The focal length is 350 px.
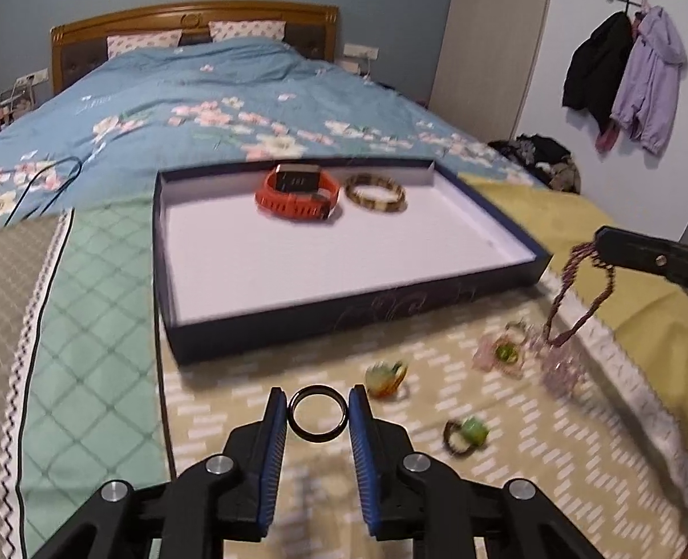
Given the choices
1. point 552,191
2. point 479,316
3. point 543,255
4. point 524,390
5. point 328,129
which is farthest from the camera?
point 328,129

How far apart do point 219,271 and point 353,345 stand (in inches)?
4.02

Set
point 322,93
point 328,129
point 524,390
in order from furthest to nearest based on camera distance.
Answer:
1. point 322,93
2. point 328,129
3. point 524,390

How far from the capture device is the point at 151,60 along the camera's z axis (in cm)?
133.7

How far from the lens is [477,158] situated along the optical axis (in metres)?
0.852

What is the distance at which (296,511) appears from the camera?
0.121m

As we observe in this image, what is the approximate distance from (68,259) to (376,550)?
27.5 cm

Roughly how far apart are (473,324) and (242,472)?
0.637 feet

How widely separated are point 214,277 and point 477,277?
0.176 metres

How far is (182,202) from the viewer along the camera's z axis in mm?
282

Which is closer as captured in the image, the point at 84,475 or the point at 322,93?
the point at 84,475

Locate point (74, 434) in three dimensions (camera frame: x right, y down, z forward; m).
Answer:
(-0.128, 0.072, 0.118)

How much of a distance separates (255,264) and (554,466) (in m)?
0.230

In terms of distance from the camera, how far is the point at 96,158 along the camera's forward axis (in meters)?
0.467

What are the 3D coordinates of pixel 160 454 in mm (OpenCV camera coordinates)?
(-80, 76, 125)

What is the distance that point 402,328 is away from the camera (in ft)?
0.706

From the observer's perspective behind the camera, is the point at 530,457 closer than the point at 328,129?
Yes

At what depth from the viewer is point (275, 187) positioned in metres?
0.311

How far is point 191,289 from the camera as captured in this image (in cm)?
20.6

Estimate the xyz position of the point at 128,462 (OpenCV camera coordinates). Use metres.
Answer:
(-0.094, 0.080, 0.118)

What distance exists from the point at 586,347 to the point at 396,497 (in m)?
0.249

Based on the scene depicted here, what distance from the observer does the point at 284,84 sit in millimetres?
1194

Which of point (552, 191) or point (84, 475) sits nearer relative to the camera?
point (84, 475)
